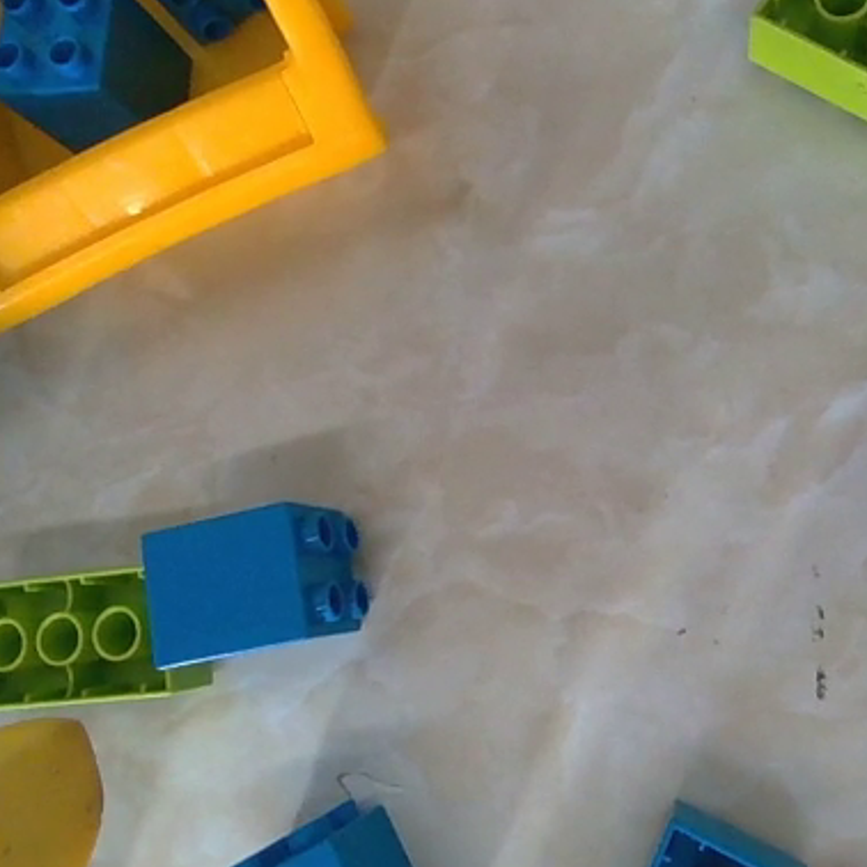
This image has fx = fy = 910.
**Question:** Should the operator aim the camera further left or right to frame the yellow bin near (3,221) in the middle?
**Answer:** Left

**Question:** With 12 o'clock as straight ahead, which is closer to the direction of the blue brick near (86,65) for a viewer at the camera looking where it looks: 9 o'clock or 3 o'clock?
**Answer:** 9 o'clock

